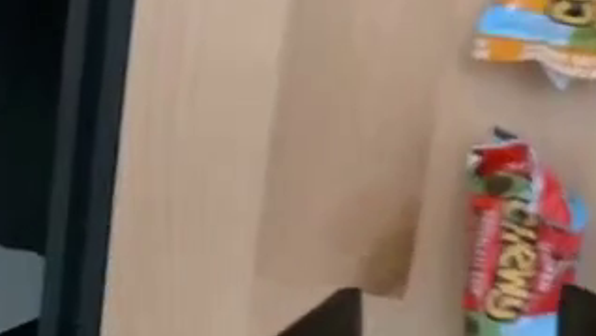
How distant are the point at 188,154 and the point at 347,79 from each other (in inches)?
2.04

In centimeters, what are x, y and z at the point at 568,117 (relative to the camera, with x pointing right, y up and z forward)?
(7.7, 1.5, 16.4)

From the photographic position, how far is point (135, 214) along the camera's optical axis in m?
0.19

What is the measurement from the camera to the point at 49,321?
7.78 inches

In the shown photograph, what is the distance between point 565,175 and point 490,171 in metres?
0.03

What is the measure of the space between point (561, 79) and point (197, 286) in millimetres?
122

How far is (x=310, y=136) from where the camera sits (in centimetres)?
17.9

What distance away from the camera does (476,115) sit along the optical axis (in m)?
0.17

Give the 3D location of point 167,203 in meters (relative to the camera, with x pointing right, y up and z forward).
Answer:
(-0.038, -0.011, 0.189)

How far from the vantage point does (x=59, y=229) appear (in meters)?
0.20

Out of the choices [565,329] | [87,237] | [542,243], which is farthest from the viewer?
[87,237]

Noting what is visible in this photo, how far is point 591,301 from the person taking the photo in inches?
3.51

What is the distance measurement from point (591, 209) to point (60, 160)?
15.7 cm

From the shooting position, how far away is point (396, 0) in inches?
6.79

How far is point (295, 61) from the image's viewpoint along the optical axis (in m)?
0.18

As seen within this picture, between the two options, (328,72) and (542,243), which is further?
(328,72)

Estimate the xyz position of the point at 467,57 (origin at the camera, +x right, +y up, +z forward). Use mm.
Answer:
(48, 32, 169)

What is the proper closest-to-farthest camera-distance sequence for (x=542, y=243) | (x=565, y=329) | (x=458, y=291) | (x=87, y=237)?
1. (x=565, y=329)
2. (x=542, y=243)
3. (x=458, y=291)
4. (x=87, y=237)

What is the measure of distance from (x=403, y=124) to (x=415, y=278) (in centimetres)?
4.5

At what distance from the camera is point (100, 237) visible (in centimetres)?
19.3

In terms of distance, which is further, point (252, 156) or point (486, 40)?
point (252, 156)

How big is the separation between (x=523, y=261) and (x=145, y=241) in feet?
0.36
